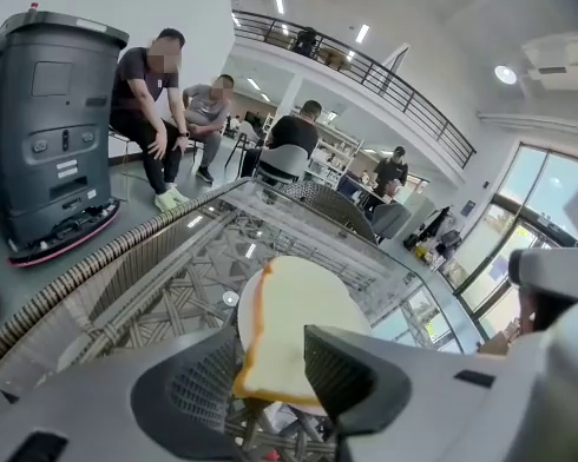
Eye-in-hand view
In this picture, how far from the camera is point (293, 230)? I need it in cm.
35.6 cm
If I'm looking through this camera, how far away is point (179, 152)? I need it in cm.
118.6 cm
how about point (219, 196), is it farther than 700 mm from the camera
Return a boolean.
false
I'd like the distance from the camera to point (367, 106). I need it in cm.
374.1 cm
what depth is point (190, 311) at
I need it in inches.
5.5 in
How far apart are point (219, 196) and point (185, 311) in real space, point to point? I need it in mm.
219 mm
